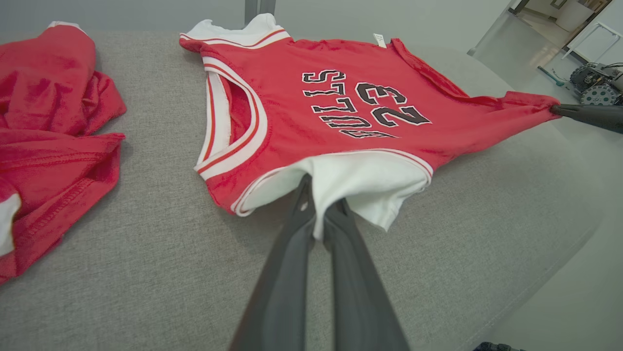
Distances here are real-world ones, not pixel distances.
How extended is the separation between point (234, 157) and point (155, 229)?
83mm

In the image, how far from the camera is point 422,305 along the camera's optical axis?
21.1 cm

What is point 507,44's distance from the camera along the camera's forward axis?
99.90 inches

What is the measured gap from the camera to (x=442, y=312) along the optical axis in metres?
0.215

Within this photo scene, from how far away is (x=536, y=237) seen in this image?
11.92 inches

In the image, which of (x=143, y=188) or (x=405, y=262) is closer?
(x=143, y=188)

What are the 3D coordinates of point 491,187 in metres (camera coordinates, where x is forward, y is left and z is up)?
(0.312, -0.242, -0.027)

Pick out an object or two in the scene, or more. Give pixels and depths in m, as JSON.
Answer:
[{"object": "garment", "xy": [312, 112], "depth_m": 0.282}]

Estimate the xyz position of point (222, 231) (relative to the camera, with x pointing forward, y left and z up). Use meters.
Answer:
(0.191, 0.071, -0.052)

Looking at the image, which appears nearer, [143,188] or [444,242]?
[143,188]

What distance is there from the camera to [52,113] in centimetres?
17.6

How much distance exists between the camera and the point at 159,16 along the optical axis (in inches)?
21.74

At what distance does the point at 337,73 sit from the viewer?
34.3 centimetres

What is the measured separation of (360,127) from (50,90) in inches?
11.46

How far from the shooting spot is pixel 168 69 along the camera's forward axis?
0.277m

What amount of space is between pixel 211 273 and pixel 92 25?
0.673 metres

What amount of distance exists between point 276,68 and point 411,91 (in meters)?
0.215

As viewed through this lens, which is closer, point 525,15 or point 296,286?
point 296,286
